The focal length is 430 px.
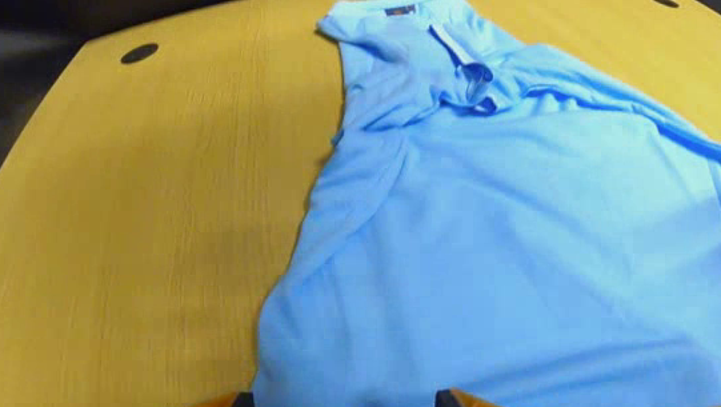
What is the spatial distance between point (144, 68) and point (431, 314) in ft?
1.532

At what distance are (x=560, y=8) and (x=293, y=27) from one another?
0.364 meters

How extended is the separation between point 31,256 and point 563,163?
1.362ft

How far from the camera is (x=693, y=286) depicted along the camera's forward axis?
0.659 feet

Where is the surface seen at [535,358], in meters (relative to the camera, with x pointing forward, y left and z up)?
(0.191, -0.090, -0.089)

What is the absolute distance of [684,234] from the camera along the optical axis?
22.7 cm

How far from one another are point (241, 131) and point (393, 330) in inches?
9.01

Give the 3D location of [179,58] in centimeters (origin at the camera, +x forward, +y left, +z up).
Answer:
(46.7, 22.3, 20.6)

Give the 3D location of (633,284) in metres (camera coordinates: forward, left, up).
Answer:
(0.211, -0.162, -0.054)

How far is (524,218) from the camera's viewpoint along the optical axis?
252 millimetres

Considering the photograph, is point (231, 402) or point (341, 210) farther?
point (341, 210)

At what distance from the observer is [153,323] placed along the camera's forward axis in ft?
0.745

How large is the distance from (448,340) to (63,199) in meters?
0.333

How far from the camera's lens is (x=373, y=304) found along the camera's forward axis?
0.731ft

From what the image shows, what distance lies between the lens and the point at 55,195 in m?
0.312

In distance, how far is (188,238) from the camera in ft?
0.891

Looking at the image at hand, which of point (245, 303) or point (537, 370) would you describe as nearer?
point (537, 370)

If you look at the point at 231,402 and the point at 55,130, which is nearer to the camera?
the point at 231,402

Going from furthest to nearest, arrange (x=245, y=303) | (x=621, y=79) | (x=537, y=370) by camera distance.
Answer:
(x=621, y=79) → (x=245, y=303) → (x=537, y=370)

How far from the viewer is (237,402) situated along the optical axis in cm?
13.5

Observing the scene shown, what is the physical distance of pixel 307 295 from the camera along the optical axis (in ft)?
0.755

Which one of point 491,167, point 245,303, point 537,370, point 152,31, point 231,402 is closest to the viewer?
point 231,402

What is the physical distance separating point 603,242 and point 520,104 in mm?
153
